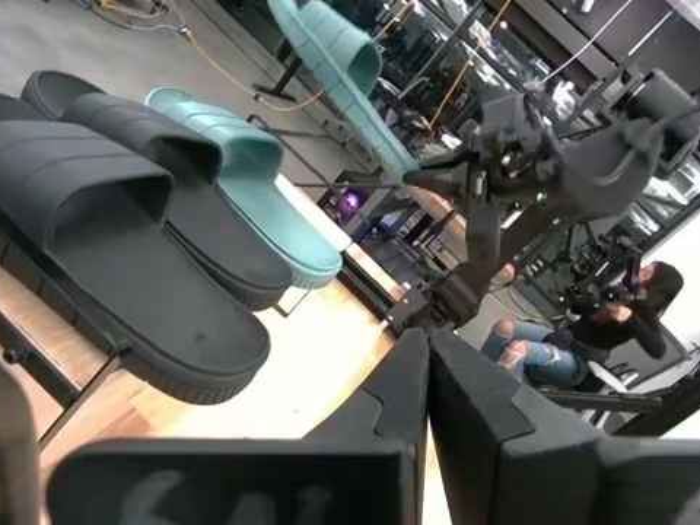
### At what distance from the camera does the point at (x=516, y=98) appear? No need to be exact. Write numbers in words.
Forty-one centimetres.

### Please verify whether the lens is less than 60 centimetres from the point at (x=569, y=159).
Yes.

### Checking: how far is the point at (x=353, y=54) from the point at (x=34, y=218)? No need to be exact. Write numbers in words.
Thirty centimetres.

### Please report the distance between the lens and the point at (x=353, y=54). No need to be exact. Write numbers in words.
Forty-four centimetres.

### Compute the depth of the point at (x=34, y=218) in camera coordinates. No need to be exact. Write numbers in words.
Twenty-five centimetres.

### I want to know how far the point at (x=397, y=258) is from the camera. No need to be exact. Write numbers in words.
Two hundred ninety-five centimetres.

